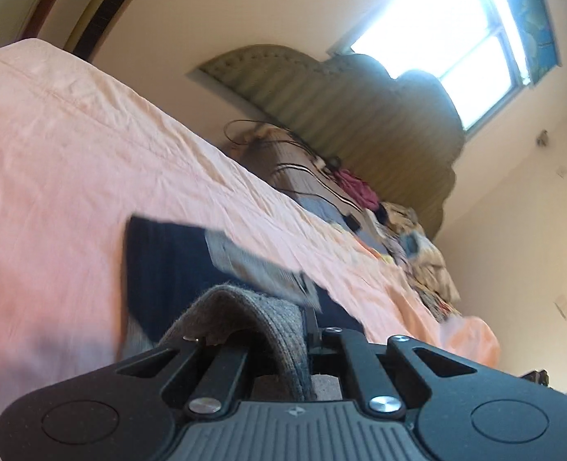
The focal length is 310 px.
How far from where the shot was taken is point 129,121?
0.400 m

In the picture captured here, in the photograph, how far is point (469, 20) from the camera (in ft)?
3.616

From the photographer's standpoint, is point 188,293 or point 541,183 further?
point 541,183

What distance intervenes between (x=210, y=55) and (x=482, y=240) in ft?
7.358

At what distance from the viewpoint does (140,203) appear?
0.313 metres

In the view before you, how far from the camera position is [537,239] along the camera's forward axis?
1719 mm

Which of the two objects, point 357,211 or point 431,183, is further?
point 431,183

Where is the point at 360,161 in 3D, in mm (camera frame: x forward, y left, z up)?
(1543, -397, 362)

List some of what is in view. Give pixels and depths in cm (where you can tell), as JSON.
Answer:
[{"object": "pink sheet", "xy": [74, 165], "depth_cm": 26.5}, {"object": "grey knit sweater", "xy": [255, 313]}, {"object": "green padded headboard", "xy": [365, 124], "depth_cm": 138.8}, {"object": "bright window", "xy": [435, 46]}]

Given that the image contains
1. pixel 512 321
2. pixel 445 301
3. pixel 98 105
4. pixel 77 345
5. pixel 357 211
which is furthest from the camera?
pixel 512 321

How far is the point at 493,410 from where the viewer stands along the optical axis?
1.84 inches

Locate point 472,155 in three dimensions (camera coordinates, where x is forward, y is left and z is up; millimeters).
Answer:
(1786, -1298, 532)

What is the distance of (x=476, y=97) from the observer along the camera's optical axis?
1.474 metres

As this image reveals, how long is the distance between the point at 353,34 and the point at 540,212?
193.2 cm

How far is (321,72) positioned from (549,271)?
2043 mm

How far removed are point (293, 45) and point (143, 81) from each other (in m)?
0.612

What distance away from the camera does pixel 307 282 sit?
1.522 feet

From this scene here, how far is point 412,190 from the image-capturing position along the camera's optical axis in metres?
1.793
